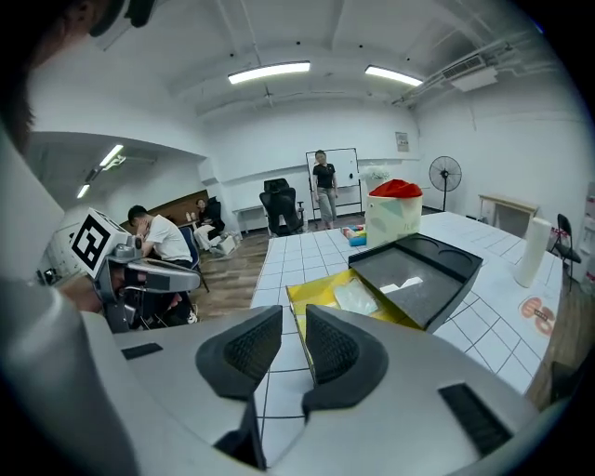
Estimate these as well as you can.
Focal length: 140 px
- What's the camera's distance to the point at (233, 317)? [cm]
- 7.3 centimetres
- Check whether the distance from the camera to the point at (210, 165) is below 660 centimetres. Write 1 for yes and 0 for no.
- 1
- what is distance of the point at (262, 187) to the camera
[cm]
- 332.2 centimetres
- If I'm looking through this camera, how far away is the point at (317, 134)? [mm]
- 2886 millimetres
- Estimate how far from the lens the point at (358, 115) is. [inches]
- 106.0 inches
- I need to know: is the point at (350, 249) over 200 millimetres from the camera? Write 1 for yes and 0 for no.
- 1
